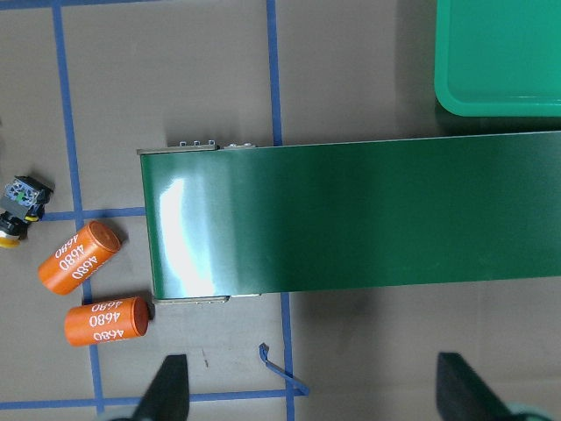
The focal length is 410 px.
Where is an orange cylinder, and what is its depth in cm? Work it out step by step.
Location: (94, 245)
Endpoints: (65, 243), (91, 273)
Size in the image = sqrt((91 - 65)**2 + (273 - 243)**2) = 40 px
Physical size ~ 4.3 cm
Distance = focal length * physical size / size in the image = 410 * 4.3 / 40 = 44.1 cm
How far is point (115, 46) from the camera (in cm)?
45.8
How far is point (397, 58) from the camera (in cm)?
46.2
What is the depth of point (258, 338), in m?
0.50
